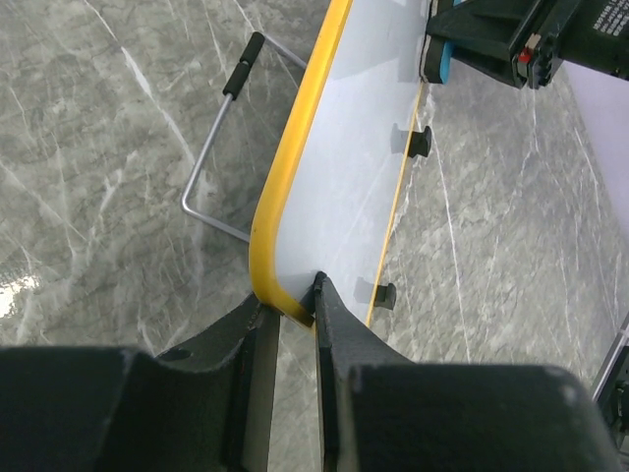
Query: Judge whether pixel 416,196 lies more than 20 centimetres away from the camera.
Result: yes
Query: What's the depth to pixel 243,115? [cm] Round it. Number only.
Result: 28
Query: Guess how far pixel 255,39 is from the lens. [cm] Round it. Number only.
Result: 29
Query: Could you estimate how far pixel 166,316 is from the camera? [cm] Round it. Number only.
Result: 23
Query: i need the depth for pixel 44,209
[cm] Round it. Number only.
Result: 20
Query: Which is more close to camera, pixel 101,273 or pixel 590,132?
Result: pixel 101,273
